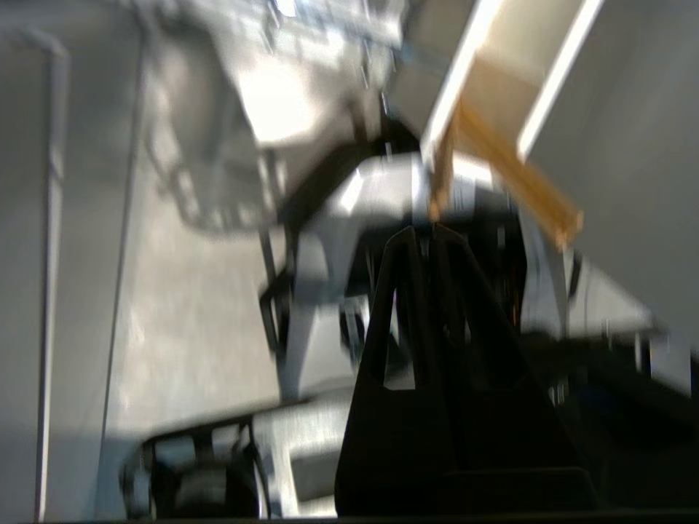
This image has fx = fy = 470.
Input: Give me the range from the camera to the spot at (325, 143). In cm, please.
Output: I'd say 89.0 centimeters.
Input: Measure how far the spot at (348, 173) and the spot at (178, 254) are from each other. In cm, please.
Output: Just about 43.1 centimeters.
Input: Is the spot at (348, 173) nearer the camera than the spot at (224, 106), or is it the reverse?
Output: It's the spot at (348, 173).
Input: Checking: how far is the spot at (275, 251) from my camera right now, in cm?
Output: Approximately 98.9 centimeters.
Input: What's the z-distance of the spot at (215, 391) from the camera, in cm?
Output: 113.8 centimeters.
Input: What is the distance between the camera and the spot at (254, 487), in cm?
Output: Somewhere near 45.7 centimeters.
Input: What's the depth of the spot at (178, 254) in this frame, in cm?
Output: I'd say 96.5 centimeters.
